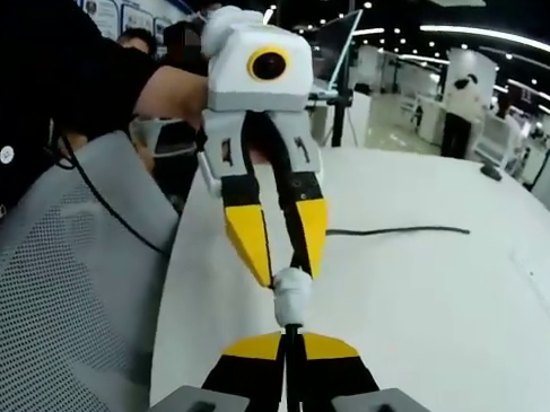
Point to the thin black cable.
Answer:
(291, 370)

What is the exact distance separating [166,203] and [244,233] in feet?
0.840

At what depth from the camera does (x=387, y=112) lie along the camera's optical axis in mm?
4235

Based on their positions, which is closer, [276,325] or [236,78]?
[236,78]

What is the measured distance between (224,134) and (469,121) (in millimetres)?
3523

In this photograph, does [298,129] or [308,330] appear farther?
[308,330]

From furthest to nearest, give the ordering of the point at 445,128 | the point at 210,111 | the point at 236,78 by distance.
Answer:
the point at 445,128 > the point at 210,111 > the point at 236,78

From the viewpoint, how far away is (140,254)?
24.9cm

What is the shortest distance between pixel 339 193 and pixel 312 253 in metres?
0.297

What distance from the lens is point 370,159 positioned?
57.1cm

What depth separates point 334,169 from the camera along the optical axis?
503 millimetres

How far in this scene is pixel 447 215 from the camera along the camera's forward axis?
14.95 inches

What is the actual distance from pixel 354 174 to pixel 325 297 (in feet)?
1.059

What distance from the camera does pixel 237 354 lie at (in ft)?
0.247

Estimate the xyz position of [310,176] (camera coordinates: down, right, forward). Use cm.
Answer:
(-2.1, 2.4, 16.5)

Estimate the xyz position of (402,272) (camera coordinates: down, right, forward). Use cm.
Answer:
(8.4, 16.3, 26.6)

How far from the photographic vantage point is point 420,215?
37.6cm

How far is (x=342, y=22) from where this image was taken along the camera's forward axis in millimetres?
498
